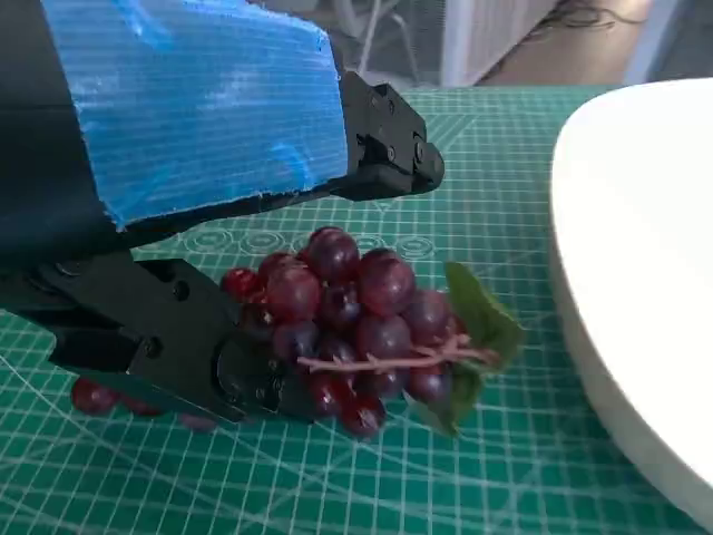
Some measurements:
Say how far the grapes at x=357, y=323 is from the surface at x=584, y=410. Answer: The Euclidean distance from the grapes at x=357, y=323 to the surface at x=584, y=410 measures 100mm.
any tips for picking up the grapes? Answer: Grip the bunch gently around its middle so the grapes don't get squashed or pulled off the stem.
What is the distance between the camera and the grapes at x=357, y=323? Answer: Relative to the camera, the grapes at x=357, y=323 sits at a depth of 140mm.
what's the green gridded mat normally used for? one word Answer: Cutting
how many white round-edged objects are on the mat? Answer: Just one.
